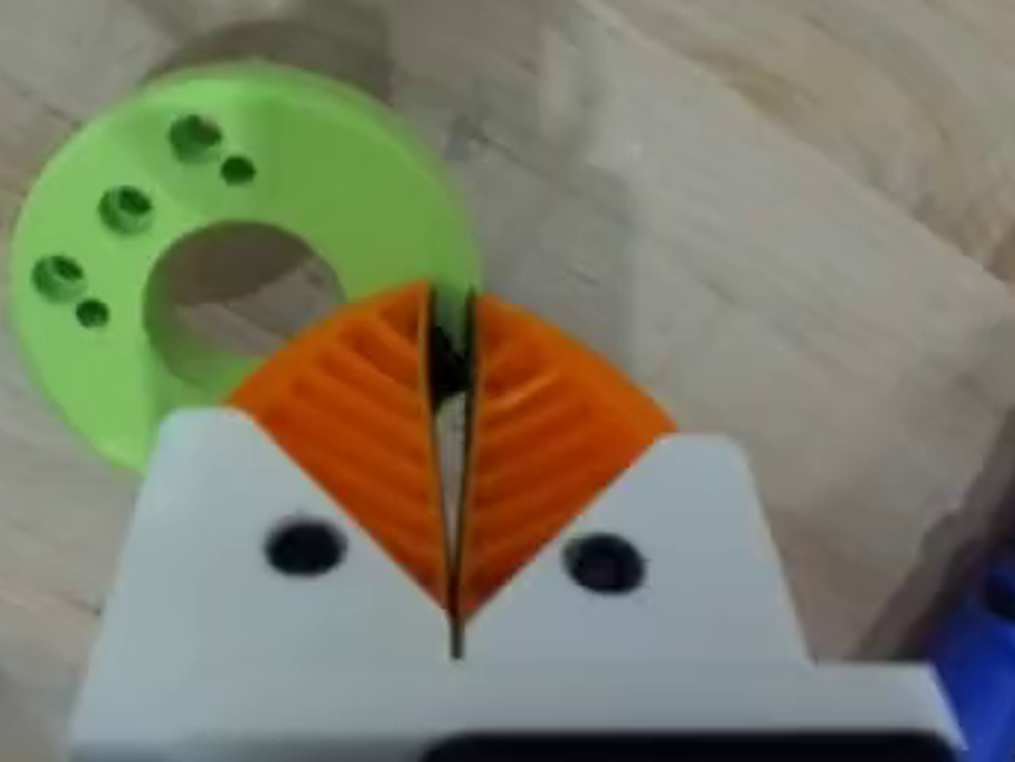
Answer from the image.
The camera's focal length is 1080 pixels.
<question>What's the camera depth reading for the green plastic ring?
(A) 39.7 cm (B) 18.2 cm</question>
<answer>B</answer>
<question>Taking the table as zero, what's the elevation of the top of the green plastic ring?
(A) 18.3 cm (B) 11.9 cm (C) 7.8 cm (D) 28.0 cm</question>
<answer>C</answer>
